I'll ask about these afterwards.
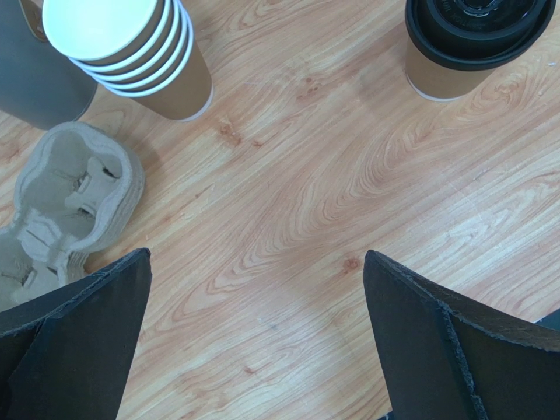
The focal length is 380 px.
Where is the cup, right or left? Right.
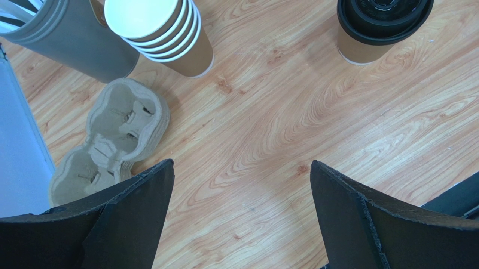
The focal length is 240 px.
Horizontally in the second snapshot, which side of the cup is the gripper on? Left.
